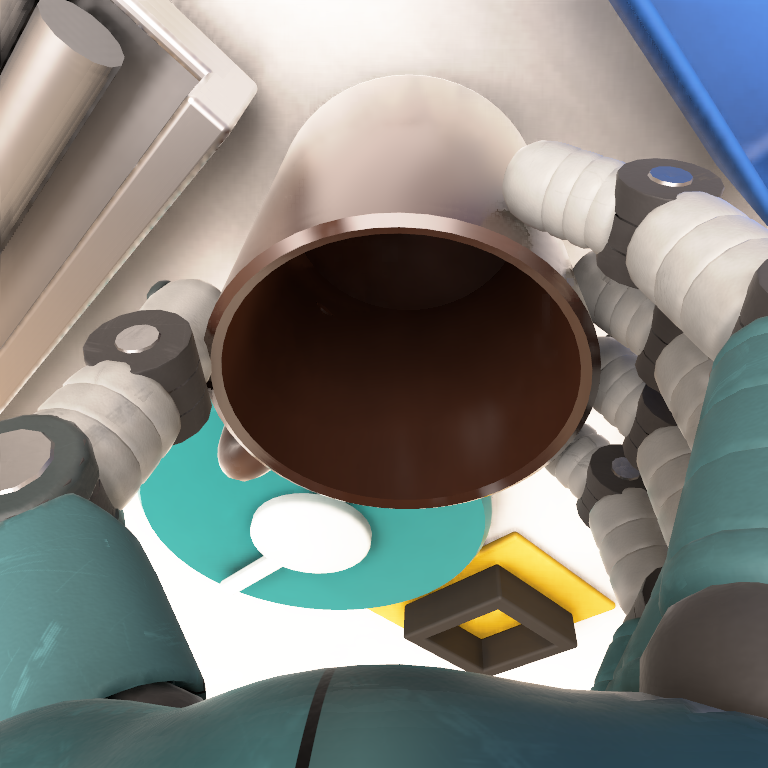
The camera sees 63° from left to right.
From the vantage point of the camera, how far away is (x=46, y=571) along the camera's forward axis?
0.266ft

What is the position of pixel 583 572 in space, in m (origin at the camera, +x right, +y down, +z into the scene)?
(0.116, 0.110, 0.362)

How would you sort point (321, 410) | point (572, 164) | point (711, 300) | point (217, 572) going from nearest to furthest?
point (711, 300) → point (572, 164) → point (321, 410) → point (217, 572)

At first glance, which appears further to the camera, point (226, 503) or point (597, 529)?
point (226, 503)

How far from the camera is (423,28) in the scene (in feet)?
0.589

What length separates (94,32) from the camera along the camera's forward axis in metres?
0.163

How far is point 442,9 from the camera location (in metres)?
0.176

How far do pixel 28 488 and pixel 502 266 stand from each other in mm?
158

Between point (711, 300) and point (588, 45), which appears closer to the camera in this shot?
point (711, 300)

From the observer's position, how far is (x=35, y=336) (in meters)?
0.206

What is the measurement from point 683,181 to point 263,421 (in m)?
0.106

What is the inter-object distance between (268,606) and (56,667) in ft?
1.176

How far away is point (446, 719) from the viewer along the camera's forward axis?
36mm

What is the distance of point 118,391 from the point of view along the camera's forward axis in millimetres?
111

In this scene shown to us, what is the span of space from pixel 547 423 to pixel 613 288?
40 millimetres

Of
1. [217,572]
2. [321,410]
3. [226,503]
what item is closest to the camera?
[321,410]

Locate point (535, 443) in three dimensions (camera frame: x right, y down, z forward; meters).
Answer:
(0.037, 0.015, 0.152)

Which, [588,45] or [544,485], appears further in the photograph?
[544,485]

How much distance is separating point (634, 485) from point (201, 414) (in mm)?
96

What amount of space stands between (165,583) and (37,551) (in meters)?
0.344

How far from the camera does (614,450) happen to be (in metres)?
0.148

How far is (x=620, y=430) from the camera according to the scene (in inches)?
5.38

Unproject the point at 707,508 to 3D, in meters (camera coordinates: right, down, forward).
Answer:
(0.028, 0.011, 0.055)
